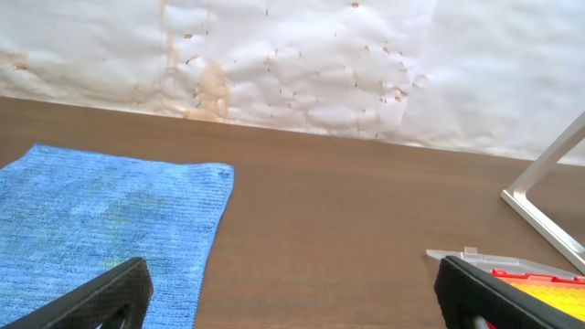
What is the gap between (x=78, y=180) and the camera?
0.379m

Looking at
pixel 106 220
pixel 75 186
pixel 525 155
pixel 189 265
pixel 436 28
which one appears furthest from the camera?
pixel 525 155

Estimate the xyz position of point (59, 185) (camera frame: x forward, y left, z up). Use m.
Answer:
(0.366, 0.281, -0.025)

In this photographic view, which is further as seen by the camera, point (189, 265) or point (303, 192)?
point (303, 192)

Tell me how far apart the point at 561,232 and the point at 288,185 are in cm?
38.7

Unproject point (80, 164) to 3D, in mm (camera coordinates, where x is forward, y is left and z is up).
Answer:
(408, 284, 1)

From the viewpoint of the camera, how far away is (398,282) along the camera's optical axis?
0.314 metres

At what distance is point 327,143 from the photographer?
1.937 ft

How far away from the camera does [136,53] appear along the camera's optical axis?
0.545m

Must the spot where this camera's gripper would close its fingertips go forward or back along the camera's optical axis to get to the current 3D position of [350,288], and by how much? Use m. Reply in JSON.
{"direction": "forward", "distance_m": 0.203}

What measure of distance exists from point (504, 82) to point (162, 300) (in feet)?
2.302

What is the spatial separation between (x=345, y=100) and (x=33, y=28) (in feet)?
1.921

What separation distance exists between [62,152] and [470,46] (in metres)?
0.717

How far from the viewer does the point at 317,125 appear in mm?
621

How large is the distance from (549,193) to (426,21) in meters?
0.387

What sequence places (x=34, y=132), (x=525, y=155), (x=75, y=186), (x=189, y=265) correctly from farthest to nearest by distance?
(x=525, y=155) → (x=34, y=132) → (x=75, y=186) → (x=189, y=265)

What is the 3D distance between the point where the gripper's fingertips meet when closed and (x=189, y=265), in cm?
22.5

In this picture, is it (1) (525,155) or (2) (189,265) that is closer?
(2) (189,265)

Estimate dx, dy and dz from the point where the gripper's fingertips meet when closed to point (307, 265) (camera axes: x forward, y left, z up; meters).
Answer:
(0.221, -0.023, -0.071)

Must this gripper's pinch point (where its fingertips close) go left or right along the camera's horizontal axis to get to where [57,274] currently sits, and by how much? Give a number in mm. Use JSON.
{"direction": "left", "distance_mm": 204}

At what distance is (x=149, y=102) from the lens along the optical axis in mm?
591

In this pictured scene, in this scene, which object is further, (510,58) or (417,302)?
(510,58)

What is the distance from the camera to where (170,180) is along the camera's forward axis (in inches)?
16.03

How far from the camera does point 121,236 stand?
0.311m

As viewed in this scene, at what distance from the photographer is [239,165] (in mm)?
472

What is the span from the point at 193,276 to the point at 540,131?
0.757 m

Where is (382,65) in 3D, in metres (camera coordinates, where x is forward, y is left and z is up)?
(0.568, -0.185, 0.193)
